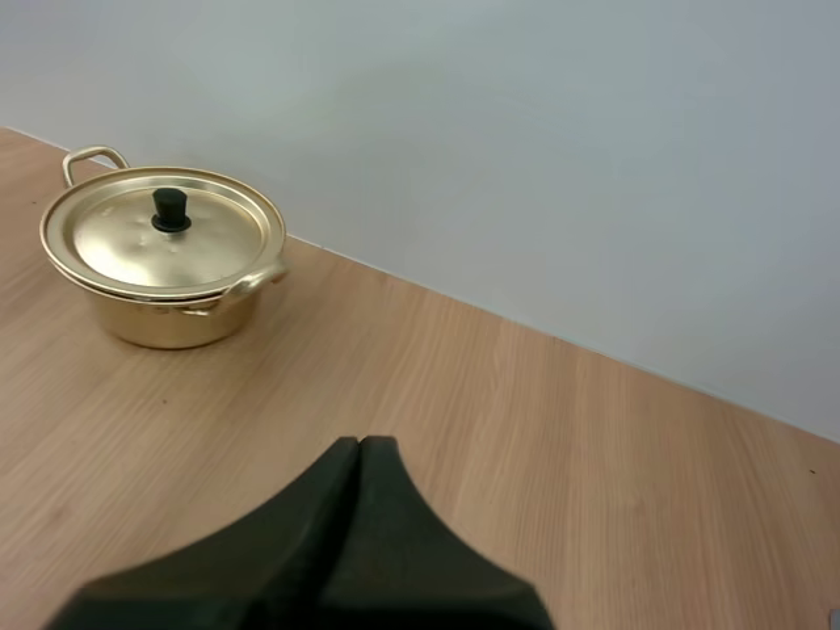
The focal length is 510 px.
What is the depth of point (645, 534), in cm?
38.3
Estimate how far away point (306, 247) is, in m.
0.534
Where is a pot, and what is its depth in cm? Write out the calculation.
Pixel: (163, 261)
Edges: (39, 227), (273, 282)
Apparent span = √((273 − 39)² + (282 − 227)²) = 240 px
Physical span ≈ 17.4 cm
Depth = focal length × physical span ÷ apparent span = 510 × 17.4 ÷ 240 = 37.0 cm
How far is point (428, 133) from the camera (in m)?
0.433
